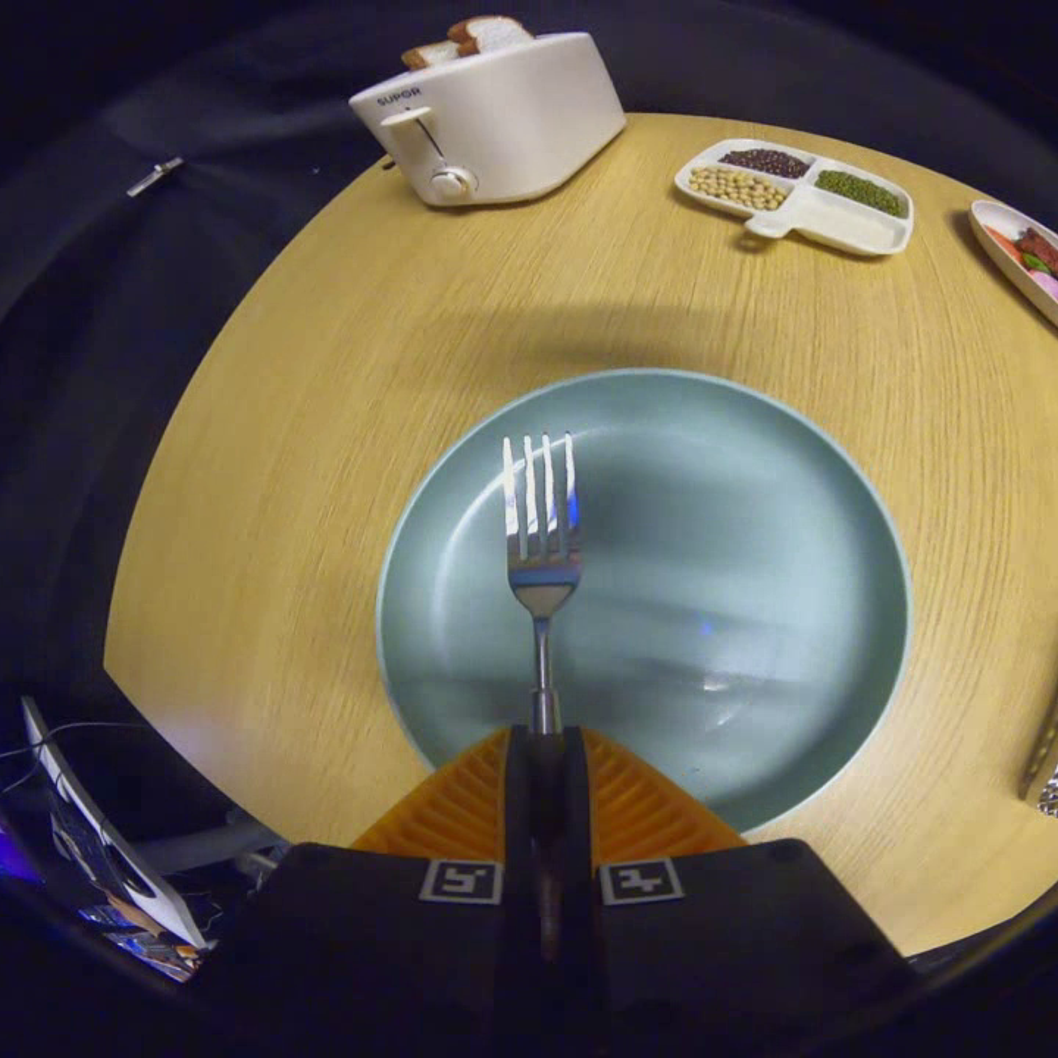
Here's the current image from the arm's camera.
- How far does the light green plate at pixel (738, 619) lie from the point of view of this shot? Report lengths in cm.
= 17.3
